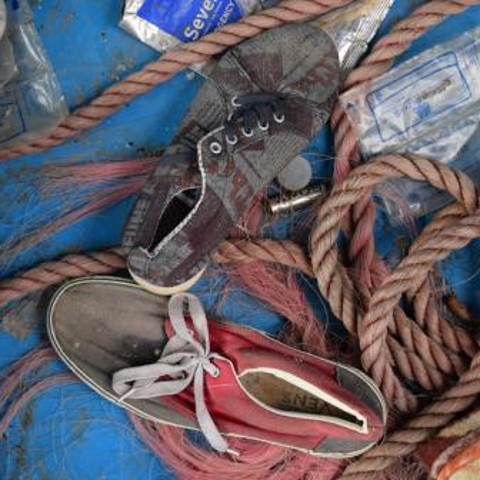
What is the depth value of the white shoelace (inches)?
It's roughly 39.0 inches from the lens.
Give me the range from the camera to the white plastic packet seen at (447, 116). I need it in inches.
Close to 40.3 inches.
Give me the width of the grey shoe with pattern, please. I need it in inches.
Maybe 3.3 inches.
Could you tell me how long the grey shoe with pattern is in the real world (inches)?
Roughly 9.8 inches at its longest.
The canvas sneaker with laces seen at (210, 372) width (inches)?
My estimate is 3.5 inches.
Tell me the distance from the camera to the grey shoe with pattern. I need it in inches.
It's about 38.2 inches away.
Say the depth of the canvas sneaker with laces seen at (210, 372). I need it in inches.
The camera is 39.1 inches from the canvas sneaker with laces seen at (210, 372).
